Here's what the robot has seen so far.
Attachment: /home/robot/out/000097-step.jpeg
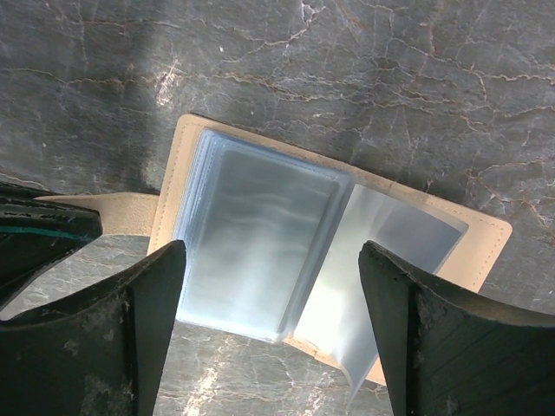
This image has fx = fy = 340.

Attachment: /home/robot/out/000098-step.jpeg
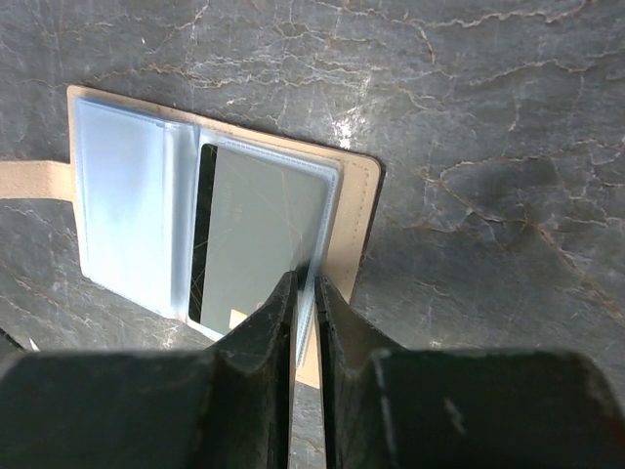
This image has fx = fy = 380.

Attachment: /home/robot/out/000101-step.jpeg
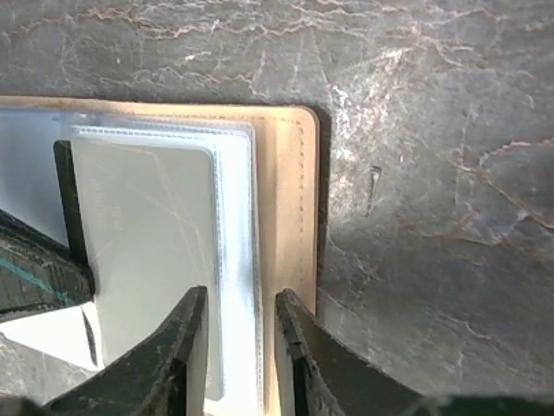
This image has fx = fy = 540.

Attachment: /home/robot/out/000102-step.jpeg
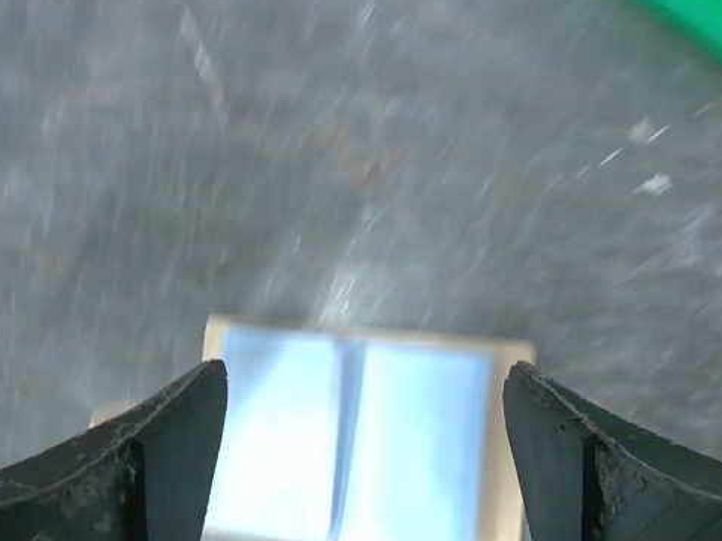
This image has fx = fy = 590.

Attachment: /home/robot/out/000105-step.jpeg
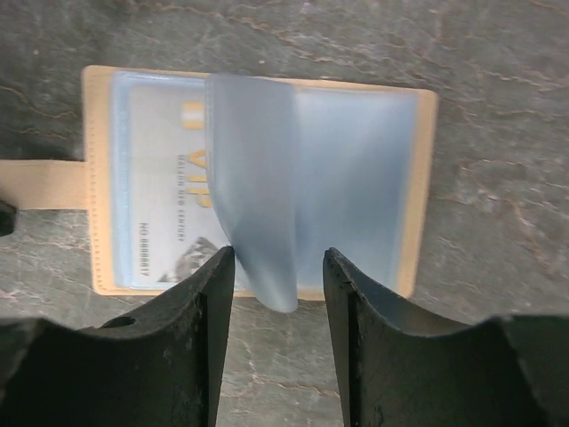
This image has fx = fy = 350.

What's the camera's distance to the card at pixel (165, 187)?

15.9 cm.

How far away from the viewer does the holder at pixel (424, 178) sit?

17.3 cm.

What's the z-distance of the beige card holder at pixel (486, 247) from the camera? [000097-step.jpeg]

17.9 cm.

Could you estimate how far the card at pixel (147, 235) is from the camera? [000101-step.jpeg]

16.5 cm.

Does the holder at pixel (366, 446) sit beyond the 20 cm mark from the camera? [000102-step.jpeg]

Yes.

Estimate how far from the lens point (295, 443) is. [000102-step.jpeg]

27.0 cm.

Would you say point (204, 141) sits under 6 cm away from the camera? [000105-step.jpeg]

No.

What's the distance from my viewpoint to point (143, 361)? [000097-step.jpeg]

10.2 cm.

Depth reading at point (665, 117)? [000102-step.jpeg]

26.0 cm.

